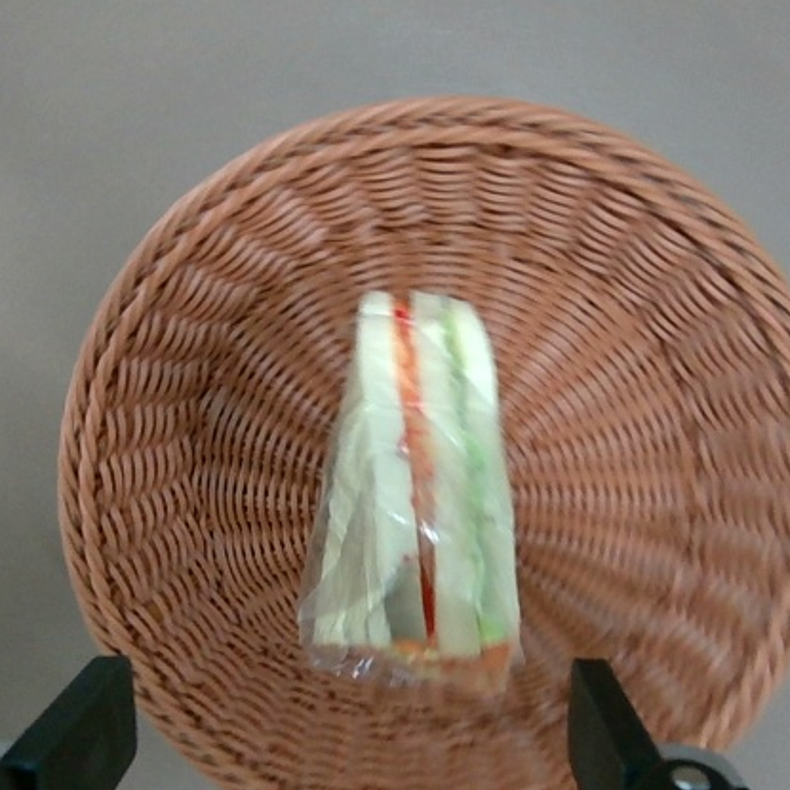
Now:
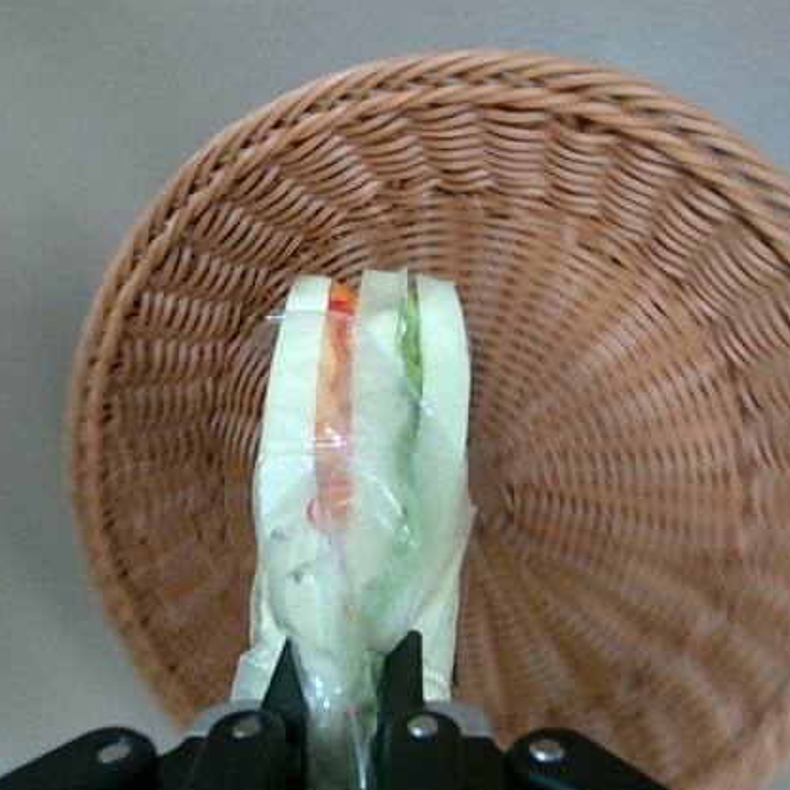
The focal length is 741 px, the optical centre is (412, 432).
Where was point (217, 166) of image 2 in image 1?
[182, 229]
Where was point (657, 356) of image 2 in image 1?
[599, 346]
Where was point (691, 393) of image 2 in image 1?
[633, 373]
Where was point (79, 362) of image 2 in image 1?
[66, 433]
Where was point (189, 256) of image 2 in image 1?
[161, 316]
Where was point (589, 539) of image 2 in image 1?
[568, 520]
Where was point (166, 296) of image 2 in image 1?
[142, 358]
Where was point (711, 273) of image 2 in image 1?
[633, 265]
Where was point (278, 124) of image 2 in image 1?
[235, 184]
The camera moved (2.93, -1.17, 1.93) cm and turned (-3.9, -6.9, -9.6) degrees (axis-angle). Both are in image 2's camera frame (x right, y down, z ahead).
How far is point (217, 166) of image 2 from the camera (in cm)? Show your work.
In image 1: (182, 229)
Lens distortion: small
With the camera's turn undone = (182, 229) rotated by (3.9, 6.9, 9.6) degrees = (313, 152)
Shift in x = 313 - 217 = 96 px
Pixels from centre = 313 - 412 = -99 px
Depth = (focal length * move right - pixels from centre * move ahead) / shift = (741 * 2.93 - (-99) * 1.93) / 96 = (2171.13 - (-191.07)) / 96 = 2362.2 / 96 = 24.6 cm
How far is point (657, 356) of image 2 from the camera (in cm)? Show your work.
In image 1: (599, 346)
Lens distortion: small
With the camera's turn undone = (599, 346) rotated by (3.9, 6.9, 9.6) degrees = (716, 332)
Shift in x = 716 - 657 = 59 px
Pixels from centre = 716 - 412 = 304 px
Depth = (focal length * move right - pixels from centre * move ahead) / shift = (741 * 2.93 - 304 * 1.93) / 59 = (2171.13 - 586.72) / 59 = 1584.41 / 59 = 26.9 cm
